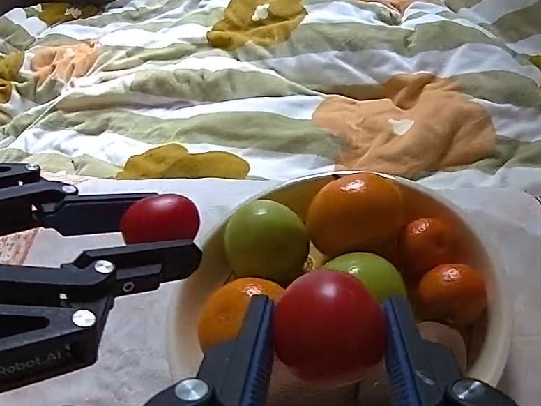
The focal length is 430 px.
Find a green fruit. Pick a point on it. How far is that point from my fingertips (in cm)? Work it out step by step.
Where the fingertips would meet: pixel (329, 318), depth ≈ 12.9 cm
Green fruit: pixel (264, 232), depth ≈ 25.2 cm
Forward = object depth - fingertip depth = 25.2 - 12.9 = 12.3 cm
Right of the fingertips ≈ -3.8 cm
Down from the fingertips ≈ -1.8 cm
Distance = √(forward² + right² + down²) = √(12.3² + (-3.8)² + (-1.8)²) = 13.0 cm
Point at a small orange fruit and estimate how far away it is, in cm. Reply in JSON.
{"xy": [222, 314], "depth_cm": 21.7}
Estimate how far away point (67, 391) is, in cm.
24.3
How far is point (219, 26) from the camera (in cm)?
92.2
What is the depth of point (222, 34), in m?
0.891
